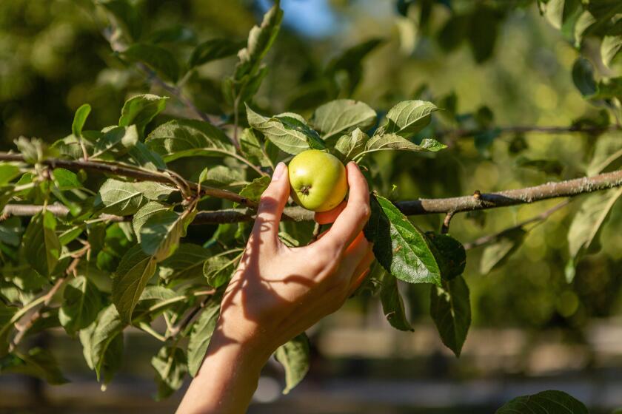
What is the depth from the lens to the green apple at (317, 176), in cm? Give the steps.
Opposite edges: (317, 149), (317, 212)
True size parallel to the image plane ≈ 4.1 cm
Size in the image = 212 − 149 = 63 px
Focal length ≈ 1370 px
Depth = focal length × true size ÷ size in the image = 1370 × 4.1 ÷ 63 = 89.2 cm
